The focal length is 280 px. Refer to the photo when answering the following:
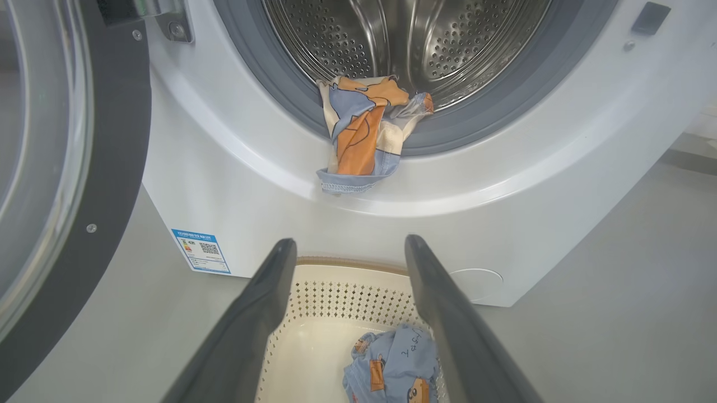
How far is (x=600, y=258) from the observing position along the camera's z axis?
62.6 centimetres

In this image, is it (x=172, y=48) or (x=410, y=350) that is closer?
(x=172, y=48)

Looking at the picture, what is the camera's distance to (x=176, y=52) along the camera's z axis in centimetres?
25.8

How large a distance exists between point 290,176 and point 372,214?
4.51 inches

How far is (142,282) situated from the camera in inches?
18.90

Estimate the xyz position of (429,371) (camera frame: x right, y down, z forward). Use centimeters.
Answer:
(9.8, 23.7, 35.7)

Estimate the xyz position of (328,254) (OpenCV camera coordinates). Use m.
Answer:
(-0.042, 0.096, 0.422)

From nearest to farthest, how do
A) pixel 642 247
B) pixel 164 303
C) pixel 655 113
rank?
pixel 655 113 → pixel 164 303 → pixel 642 247

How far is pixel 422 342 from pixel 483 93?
13.33 inches

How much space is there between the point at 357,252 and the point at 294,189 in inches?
5.55

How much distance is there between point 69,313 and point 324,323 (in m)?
0.341

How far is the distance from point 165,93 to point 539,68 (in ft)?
1.179

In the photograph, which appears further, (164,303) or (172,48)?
(164,303)

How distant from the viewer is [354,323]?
1.540 ft

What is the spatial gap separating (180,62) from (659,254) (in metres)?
1.063

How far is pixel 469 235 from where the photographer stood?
37.2 centimetres

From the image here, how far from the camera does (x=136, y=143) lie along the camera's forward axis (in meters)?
0.225

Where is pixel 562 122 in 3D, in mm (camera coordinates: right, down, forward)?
(213, -72, 276)

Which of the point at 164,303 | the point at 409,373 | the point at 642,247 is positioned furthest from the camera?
the point at 642,247

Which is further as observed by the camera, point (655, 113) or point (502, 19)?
point (502, 19)

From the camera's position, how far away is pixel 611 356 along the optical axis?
45.5 cm

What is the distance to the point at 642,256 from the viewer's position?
2.111 ft

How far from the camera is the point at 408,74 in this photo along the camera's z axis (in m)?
0.587
